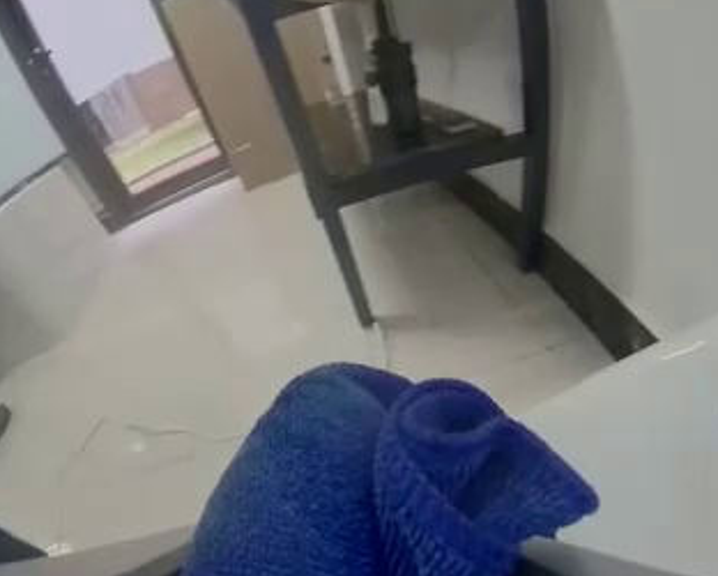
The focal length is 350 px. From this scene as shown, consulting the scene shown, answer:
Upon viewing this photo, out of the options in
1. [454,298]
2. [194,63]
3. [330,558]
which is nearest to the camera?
[330,558]

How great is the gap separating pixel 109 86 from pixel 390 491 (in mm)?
2891

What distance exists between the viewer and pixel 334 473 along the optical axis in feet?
0.230

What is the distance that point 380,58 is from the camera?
29.59 inches

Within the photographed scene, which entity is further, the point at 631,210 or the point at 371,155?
the point at 371,155

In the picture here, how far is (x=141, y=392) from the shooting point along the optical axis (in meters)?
1.029

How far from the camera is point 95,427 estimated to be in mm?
948

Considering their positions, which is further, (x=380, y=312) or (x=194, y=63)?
(x=194, y=63)

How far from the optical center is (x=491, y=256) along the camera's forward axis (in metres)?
1.132

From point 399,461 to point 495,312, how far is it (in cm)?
95.8

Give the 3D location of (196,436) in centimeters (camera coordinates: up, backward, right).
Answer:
(-40.6, -85.3, -45.5)

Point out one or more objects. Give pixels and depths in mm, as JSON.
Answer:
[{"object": "bunched blue cloth", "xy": [378, 570], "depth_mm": 58}]

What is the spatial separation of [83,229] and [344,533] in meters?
2.480

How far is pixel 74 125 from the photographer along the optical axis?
1.901m

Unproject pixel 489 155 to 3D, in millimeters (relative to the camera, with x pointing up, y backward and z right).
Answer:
(301, -750, 290)

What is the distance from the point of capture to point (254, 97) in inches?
73.51

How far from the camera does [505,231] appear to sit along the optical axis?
1166 millimetres

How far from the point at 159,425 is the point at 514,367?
102.0 centimetres
